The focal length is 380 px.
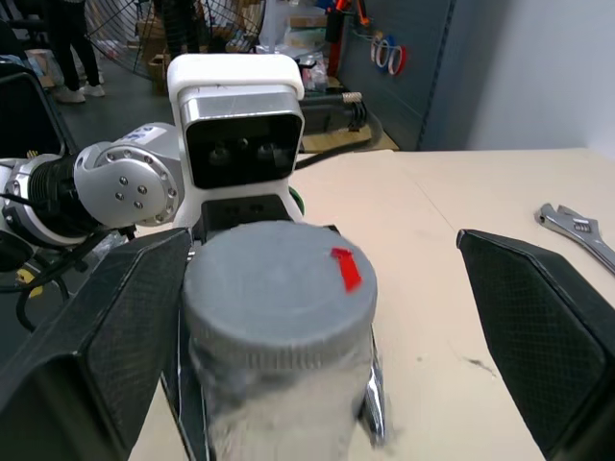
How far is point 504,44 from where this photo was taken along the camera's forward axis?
2.845 feet

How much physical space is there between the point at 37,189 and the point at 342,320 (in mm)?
251

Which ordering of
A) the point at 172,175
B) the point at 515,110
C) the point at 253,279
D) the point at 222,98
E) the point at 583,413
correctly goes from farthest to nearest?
the point at 515,110, the point at 172,175, the point at 222,98, the point at 253,279, the point at 583,413

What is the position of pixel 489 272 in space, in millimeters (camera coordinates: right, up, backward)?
(43, -10, -87)

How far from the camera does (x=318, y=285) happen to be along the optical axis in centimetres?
8.6

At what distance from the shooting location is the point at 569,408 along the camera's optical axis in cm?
6.1

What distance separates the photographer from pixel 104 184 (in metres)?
0.227

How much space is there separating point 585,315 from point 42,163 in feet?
0.999

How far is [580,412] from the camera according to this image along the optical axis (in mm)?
59

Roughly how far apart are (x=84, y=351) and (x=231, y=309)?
3.1 centimetres

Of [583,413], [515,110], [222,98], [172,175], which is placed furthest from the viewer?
[515,110]

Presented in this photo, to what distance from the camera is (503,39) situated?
0.867 metres

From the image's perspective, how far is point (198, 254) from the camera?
9.6 centimetres

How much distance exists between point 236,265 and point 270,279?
1.1 cm

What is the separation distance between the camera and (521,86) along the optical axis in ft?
2.790

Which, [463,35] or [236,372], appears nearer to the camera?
[236,372]

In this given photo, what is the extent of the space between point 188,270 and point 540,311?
0.073m

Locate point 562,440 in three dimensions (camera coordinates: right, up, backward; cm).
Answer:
(4.4, -3.6, -6.3)

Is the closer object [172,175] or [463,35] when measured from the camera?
[172,175]

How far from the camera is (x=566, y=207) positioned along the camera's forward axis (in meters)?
0.487

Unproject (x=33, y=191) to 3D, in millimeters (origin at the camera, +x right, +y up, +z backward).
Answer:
(-177, 24, -247)

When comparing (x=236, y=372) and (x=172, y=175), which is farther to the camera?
(x=172, y=175)
